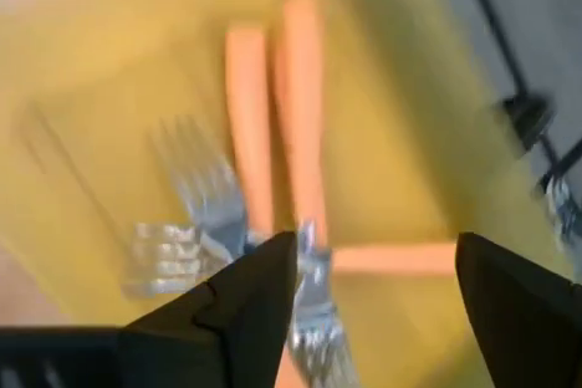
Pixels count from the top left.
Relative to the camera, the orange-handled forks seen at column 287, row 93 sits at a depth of 190 mm.
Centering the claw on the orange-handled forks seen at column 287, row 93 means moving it 35 mm left and 27 mm up.
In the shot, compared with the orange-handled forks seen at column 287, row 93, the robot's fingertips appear lower.
